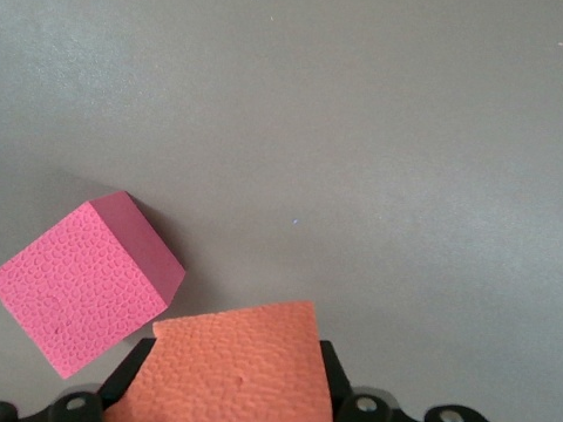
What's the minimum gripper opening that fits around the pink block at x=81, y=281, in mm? 79
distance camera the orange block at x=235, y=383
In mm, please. 115
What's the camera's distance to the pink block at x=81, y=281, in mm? 202
